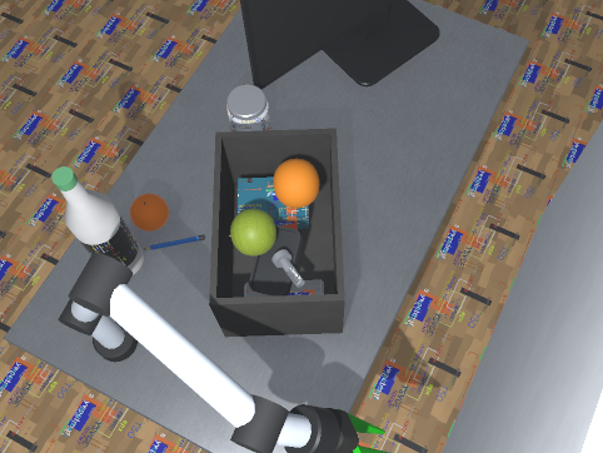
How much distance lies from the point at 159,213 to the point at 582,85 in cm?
149.6

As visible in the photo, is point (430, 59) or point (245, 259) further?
point (430, 59)

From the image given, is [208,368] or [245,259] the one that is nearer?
[208,368]

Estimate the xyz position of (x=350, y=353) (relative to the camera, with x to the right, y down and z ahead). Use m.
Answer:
(0.083, 0.213, 1.136)

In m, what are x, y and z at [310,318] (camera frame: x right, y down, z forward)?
(0.015, 0.146, 1.073)

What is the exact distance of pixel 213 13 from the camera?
227.4 cm

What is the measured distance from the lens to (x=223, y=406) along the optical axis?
0.783 meters

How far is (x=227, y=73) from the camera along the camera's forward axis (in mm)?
1393

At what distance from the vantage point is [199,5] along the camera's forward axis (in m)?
2.290

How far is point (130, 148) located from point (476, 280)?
1.083 m

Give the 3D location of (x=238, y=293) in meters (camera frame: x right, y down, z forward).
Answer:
(-0.110, 0.117, 1.186)

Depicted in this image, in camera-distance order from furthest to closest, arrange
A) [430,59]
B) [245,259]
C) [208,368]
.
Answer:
[430,59] > [245,259] > [208,368]

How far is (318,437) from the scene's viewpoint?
2.721 ft

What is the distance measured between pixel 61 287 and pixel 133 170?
10.03 inches

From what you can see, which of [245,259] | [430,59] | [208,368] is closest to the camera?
[208,368]

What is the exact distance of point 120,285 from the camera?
78.4 cm

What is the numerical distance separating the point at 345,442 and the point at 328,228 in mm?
460

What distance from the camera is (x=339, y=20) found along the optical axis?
1269mm

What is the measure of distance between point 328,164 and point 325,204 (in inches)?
3.21

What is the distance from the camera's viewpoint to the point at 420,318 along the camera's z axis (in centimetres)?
180.1

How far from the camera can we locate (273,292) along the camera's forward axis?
3.652 ft

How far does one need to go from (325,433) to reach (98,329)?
0.401 metres
